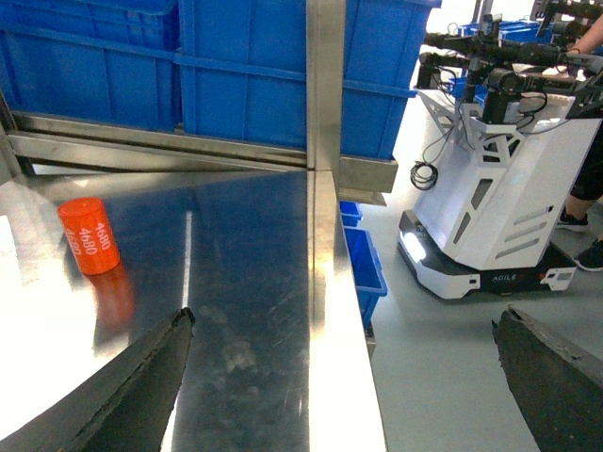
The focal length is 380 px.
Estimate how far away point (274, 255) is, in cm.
49.2
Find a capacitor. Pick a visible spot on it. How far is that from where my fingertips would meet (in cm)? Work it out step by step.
Where the fingertips would meet: at (340, 319), depth ~ 10.1 cm
Capacitor: at (87, 236), depth ~ 42.7 cm
Ahead = object depth - fingertip depth = 42.7 - 10.1 = 32.6 cm
Right of the fingertips ~ -25.8 cm
Down from the fingertips ~ -2.0 cm
Total distance = sqrt(ahead**2 + right**2 + down**2) = sqrt(32.6**2 + (-25.8)**2 + (-2.0)**2) = 41.6 cm
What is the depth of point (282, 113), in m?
0.767
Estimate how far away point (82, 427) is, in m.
0.064
